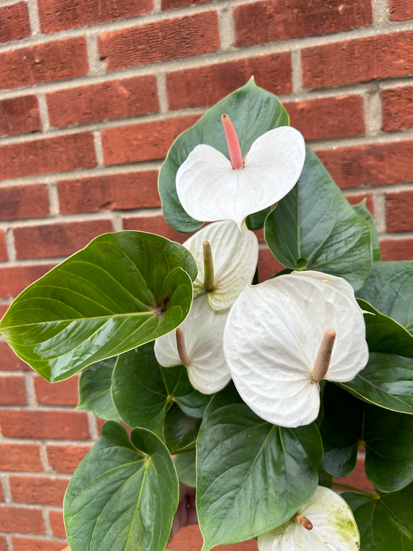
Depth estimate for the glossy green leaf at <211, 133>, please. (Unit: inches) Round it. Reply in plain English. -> The depth of the glossy green leaf at <211, 133> is 24 inches.
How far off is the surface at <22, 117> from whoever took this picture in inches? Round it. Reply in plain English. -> In camera coordinates, the surface at <22, 117> has a depth of 33 inches.
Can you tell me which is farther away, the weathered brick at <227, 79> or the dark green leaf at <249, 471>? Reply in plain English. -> Of the weathered brick at <227, 79> and the dark green leaf at <249, 471>, the camera is farther from the weathered brick.
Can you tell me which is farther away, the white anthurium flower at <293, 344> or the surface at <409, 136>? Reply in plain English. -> Checking the white anthurium flower at <293, 344> against the surface at <409, 136>, the farther from the camera turns out to be the surface at <409, 136>.
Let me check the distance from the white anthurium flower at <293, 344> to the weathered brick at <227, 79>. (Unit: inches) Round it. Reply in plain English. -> The 3D distance between the white anthurium flower at <293, 344> and the weathered brick at <227, 79> comes to 19 inches.
